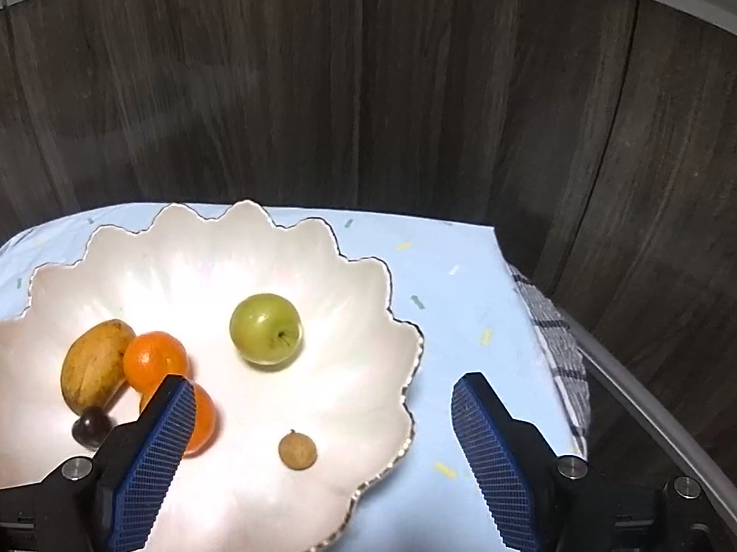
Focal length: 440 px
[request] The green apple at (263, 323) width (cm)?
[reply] About 5 centimetres.
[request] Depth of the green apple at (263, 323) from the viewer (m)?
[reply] About 0.28 metres.
